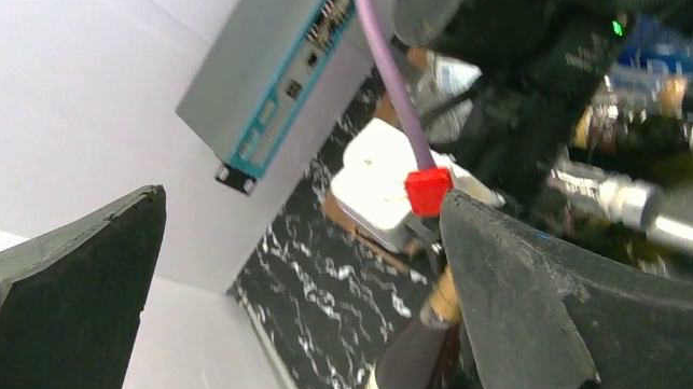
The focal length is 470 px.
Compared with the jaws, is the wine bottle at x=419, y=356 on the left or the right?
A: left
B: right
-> B
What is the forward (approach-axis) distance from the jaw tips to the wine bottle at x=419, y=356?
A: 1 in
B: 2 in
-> A
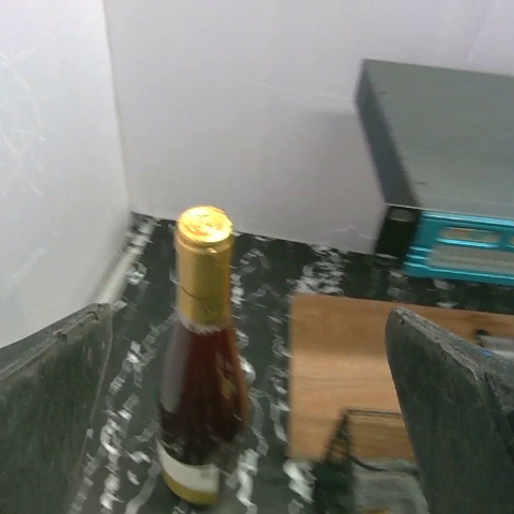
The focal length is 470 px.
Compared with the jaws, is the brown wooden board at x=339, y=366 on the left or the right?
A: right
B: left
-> A
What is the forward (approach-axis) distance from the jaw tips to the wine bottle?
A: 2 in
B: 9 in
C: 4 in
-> A
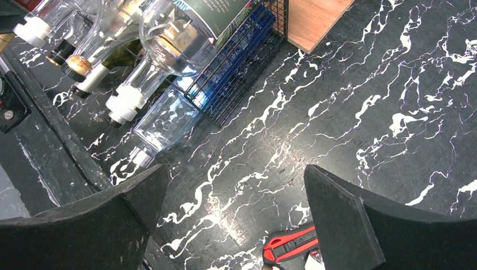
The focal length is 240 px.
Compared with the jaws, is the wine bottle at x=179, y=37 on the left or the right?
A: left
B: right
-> A
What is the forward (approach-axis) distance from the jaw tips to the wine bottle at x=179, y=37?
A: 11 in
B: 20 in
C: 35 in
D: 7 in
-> D
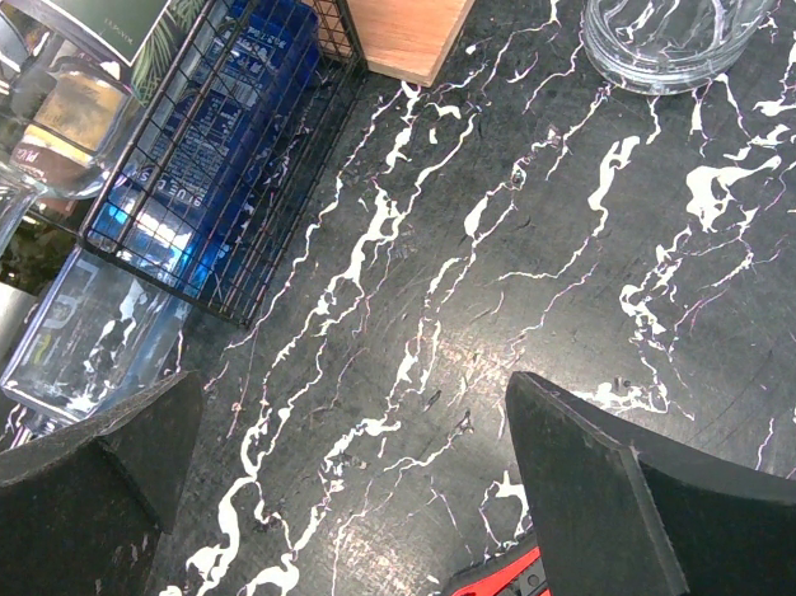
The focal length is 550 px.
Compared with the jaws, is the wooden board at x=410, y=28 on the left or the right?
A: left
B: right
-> B
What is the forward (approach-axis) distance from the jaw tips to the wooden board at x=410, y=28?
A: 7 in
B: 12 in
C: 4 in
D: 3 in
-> B
